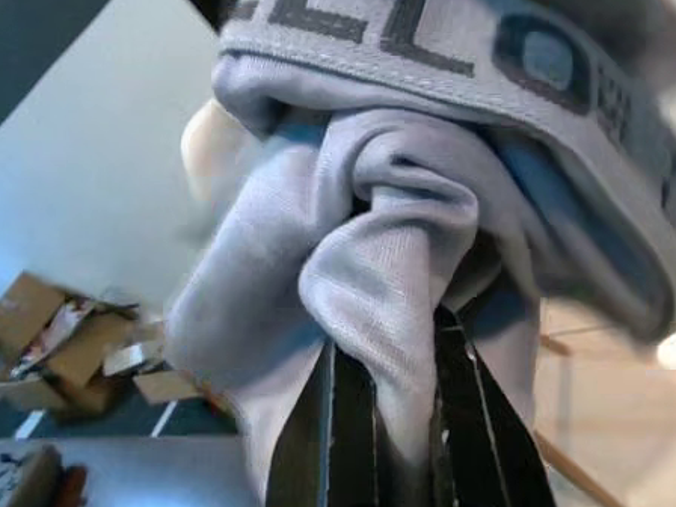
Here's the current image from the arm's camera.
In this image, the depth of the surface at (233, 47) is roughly 10.6 cm.
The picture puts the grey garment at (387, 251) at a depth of 8.3 cm.
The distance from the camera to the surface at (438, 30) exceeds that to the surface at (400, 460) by 2.9 cm.
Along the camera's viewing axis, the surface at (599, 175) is 10.8 cm out.
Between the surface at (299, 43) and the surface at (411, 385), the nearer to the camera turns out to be the surface at (411, 385).
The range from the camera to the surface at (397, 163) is 9.0 cm.
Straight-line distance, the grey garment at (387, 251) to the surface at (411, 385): 1.8 cm.
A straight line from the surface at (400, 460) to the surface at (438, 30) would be 7.1 cm long.
